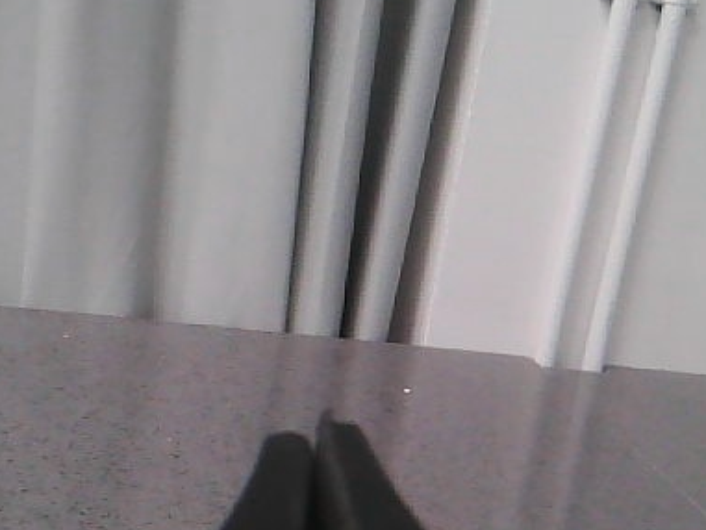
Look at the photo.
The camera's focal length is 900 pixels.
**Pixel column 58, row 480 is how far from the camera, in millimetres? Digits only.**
504

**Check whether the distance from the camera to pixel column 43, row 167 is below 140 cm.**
Yes

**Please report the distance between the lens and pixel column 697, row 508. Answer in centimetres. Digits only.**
61.4

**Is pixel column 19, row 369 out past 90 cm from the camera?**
No

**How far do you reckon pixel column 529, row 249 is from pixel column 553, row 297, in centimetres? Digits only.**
5.2

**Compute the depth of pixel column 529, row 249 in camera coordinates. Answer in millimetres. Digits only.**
858

